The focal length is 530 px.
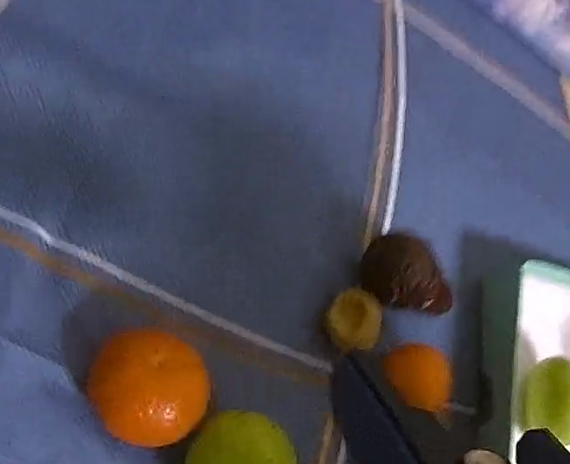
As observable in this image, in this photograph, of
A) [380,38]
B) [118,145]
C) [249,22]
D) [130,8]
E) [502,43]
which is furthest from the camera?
[502,43]

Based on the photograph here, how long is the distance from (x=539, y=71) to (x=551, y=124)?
53 mm

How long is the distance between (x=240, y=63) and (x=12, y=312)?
143mm

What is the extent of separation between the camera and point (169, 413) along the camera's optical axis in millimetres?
148

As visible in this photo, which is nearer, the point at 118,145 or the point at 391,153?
the point at 118,145

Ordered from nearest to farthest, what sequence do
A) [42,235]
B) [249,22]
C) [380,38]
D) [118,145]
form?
[42,235], [118,145], [249,22], [380,38]

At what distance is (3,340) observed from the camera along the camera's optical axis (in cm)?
15.0

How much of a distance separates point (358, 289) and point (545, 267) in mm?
117

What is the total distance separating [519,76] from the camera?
1.164 feet

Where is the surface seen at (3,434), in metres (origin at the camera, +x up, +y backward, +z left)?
(-0.066, -0.142, 0.085)

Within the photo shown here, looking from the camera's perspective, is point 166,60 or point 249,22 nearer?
point 166,60

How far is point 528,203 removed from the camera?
12.00 inches

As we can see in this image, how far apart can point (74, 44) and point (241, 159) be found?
0.272 ft

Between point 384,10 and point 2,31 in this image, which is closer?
point 2,31

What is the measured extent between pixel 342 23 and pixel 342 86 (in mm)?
43

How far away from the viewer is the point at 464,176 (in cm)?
28.1

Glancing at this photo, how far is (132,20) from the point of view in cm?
20.8

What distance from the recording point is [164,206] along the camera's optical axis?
7.55 inches

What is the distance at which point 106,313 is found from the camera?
17.1 centimetres

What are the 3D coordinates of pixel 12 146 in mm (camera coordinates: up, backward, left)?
(30, -168, 95)

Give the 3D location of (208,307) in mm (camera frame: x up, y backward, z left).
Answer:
(-28, -190, 27)

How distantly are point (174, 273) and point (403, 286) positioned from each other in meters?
0.091

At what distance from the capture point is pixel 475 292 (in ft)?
0.863
